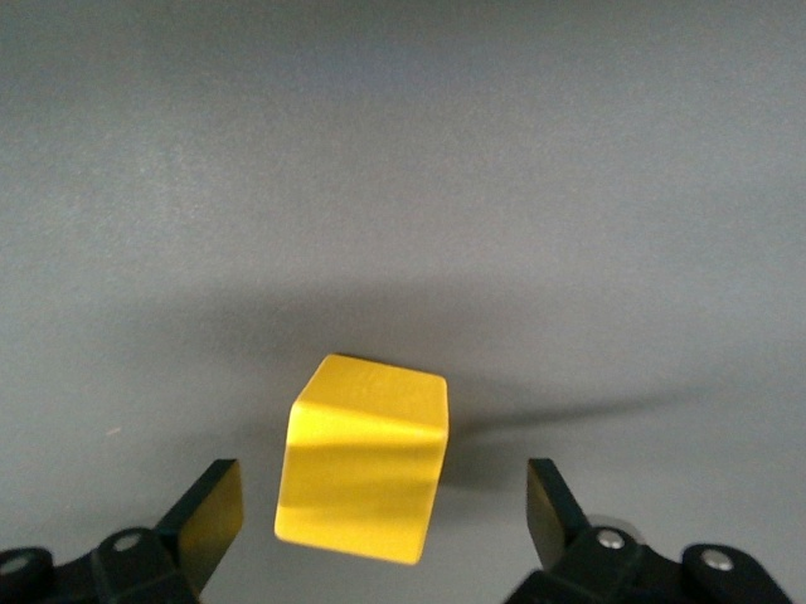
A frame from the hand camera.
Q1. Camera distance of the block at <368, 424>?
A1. 144 millimeters

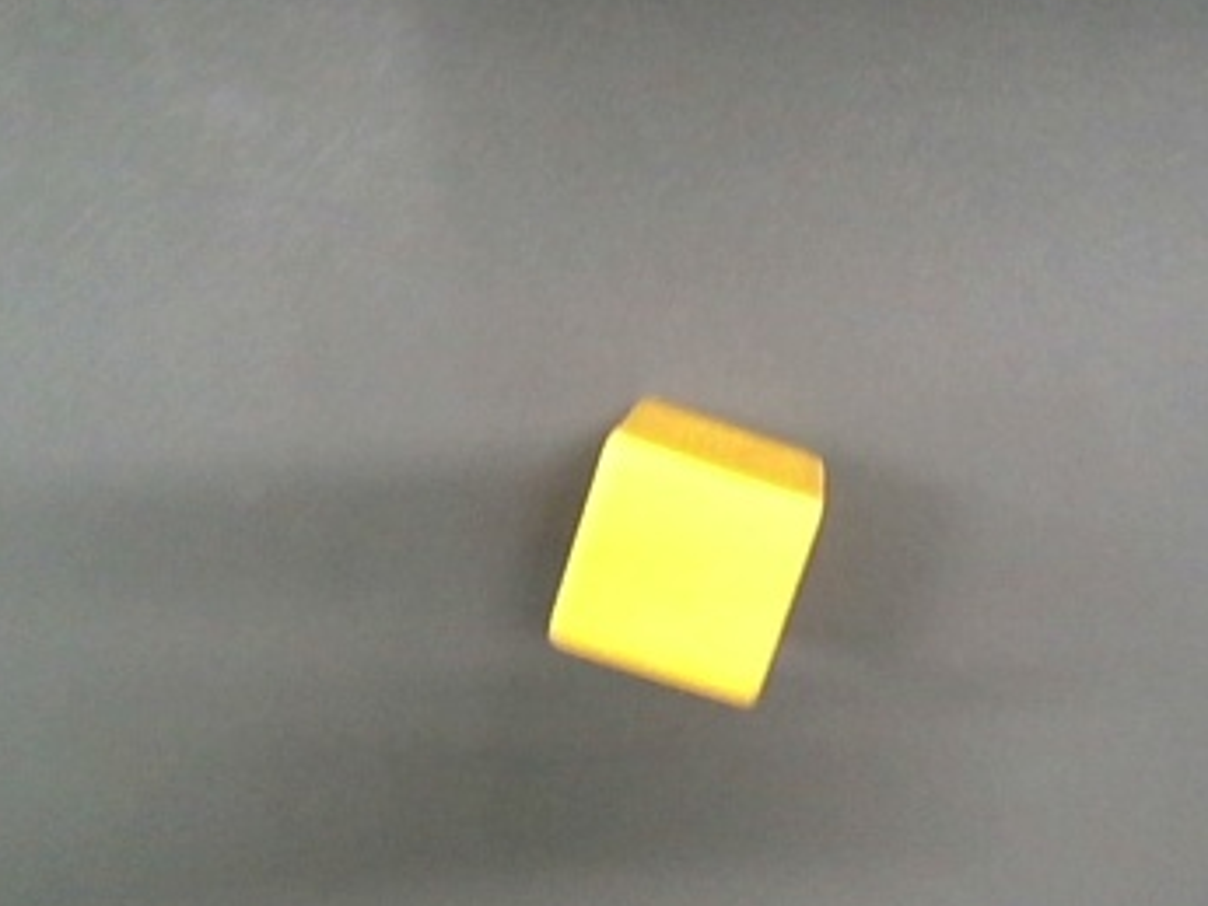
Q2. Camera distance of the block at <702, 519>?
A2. 294 millimeters

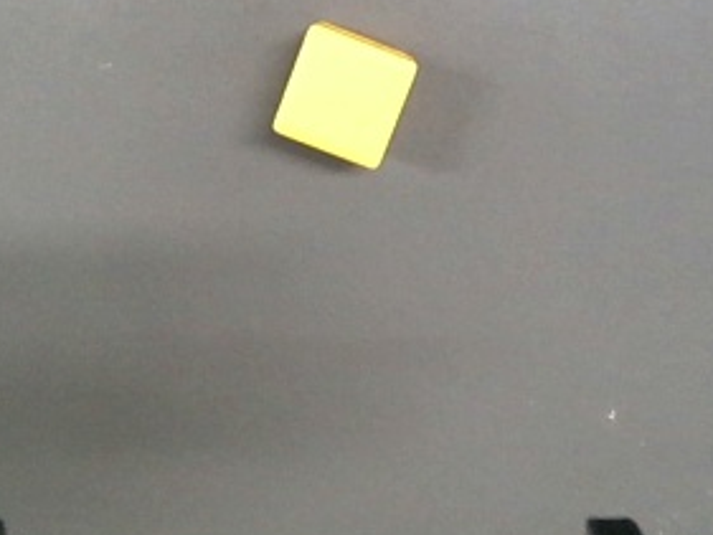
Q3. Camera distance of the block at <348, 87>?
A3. 427 millimeters

